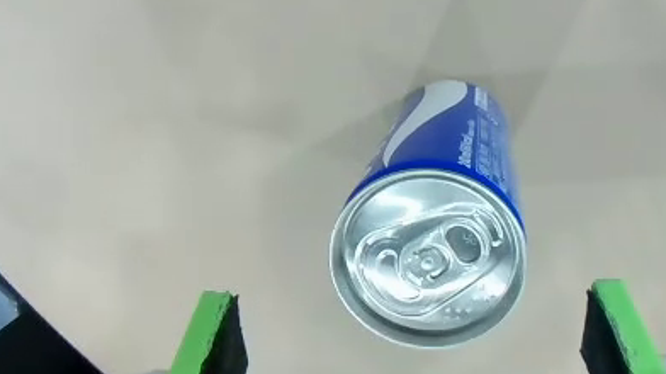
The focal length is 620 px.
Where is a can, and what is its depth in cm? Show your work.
Location: (430, 221)
Opposite edges: (332, 233), (514, 201)
Apparent size = √((514 - 332)² + (233 - 201)²) = 185 px
True size ≈ 4.7 cm
Distance = focal length × true size / apparent size = 620 × 4.7 / 185 = 15.8 cm
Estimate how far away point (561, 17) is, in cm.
26.3
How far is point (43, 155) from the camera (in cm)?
30.8
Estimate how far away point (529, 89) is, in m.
0.273
